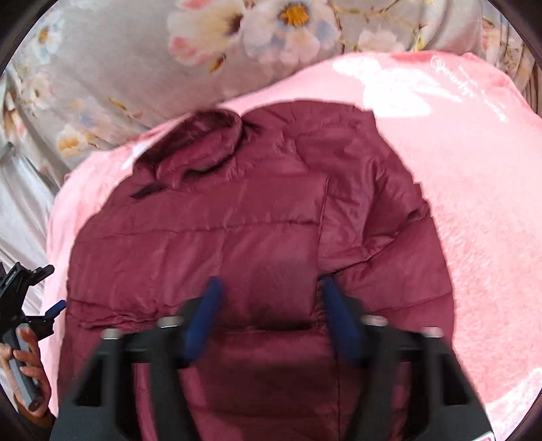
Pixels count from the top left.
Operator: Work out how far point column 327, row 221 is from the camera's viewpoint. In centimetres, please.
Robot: Around 14.8 cm
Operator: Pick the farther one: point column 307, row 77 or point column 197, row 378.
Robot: Point column 307, row 77
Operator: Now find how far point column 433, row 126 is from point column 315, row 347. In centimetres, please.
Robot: Around 27.4 cm
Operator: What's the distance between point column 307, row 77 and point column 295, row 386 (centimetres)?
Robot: Around 49.5 cm
